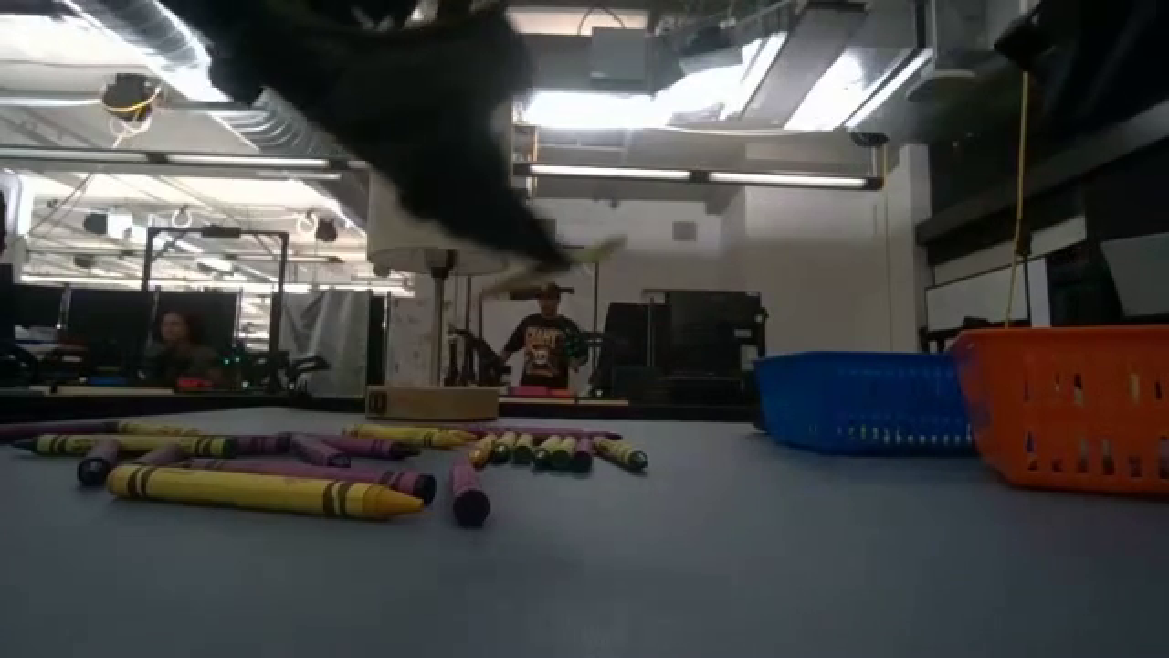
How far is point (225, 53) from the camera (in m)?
0.313
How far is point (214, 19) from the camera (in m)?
0.323
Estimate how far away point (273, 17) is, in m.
0.301
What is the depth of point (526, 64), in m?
0.332
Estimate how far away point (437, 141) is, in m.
0.277
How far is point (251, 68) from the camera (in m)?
0.321
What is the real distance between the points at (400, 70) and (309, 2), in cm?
11.4
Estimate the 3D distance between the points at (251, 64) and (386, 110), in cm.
13.5
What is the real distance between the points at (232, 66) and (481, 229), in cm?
15.7
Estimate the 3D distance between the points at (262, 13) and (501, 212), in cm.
15.4
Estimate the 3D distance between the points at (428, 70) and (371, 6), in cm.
11.8
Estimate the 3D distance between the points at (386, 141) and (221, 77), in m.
0.146
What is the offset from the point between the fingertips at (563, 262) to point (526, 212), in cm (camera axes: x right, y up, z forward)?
-1.9, 2.5, -1.5
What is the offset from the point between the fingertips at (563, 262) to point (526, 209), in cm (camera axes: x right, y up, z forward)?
-1.9, 2.7, -1.5
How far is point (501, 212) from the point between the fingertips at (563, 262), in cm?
4.4
